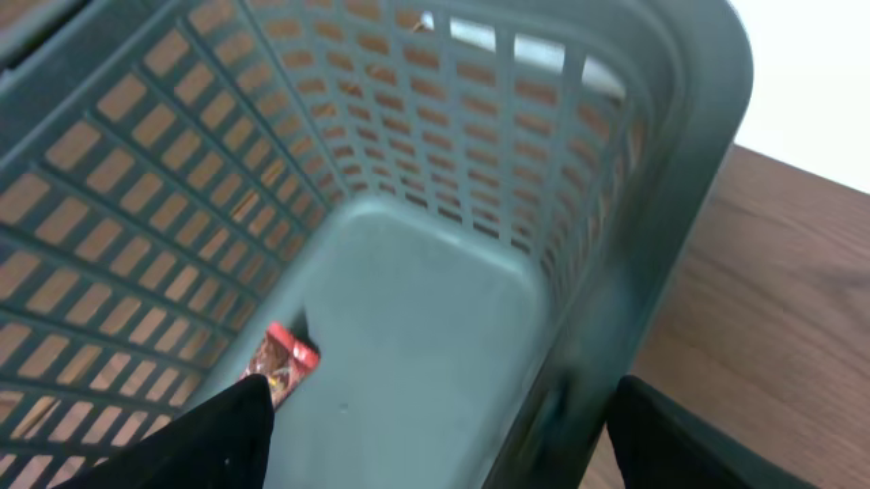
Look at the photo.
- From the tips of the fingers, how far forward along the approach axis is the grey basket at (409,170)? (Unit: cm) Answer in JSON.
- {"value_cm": 25.2}
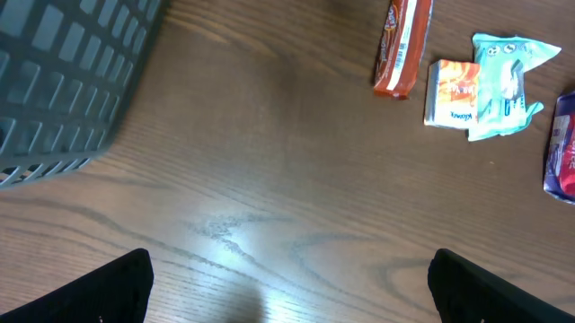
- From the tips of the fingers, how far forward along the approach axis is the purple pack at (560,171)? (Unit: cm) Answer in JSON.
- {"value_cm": 23.7}
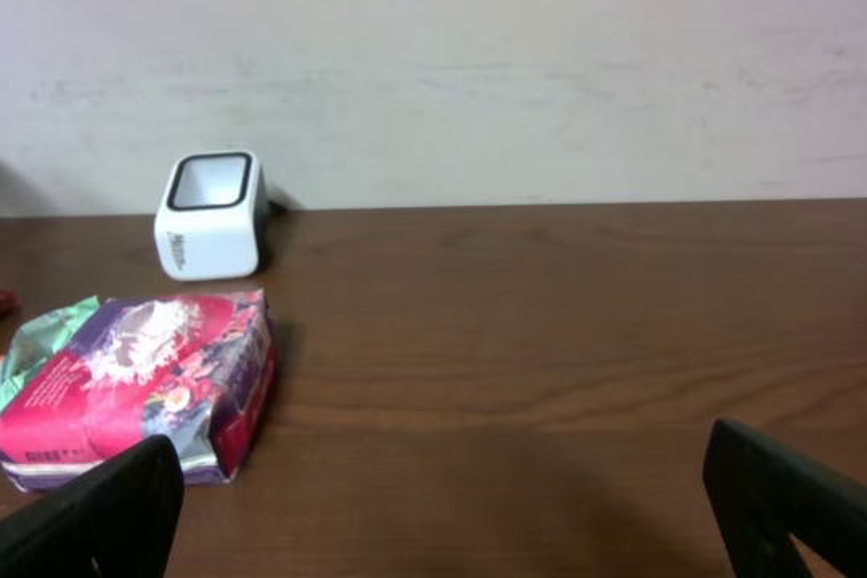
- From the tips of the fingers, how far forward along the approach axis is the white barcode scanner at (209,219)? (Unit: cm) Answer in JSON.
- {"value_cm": 36.9}
